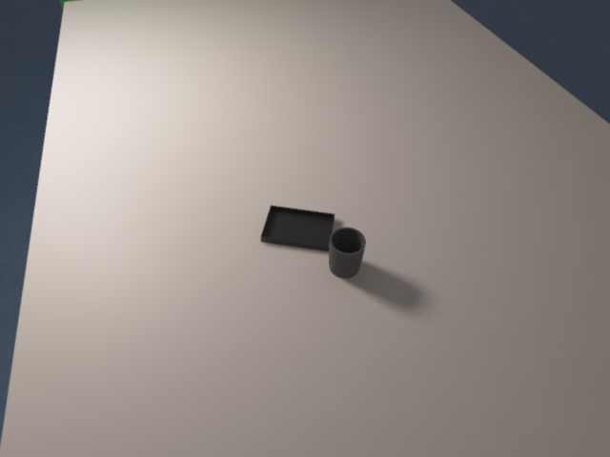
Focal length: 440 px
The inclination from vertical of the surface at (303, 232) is 90 degrees.
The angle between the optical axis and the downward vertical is 42 degrees.
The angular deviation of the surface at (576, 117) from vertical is 90 degrees.
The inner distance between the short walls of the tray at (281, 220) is 96 millimeters.
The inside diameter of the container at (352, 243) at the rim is 43 millimeters.
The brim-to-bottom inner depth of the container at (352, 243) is 52 millimeters.
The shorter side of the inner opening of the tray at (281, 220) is 62 millimeters.
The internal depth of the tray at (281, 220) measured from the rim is 9 millimeters.
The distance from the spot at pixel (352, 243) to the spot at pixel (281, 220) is 123 millimeters.
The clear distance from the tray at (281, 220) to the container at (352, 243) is 11 millimeters.
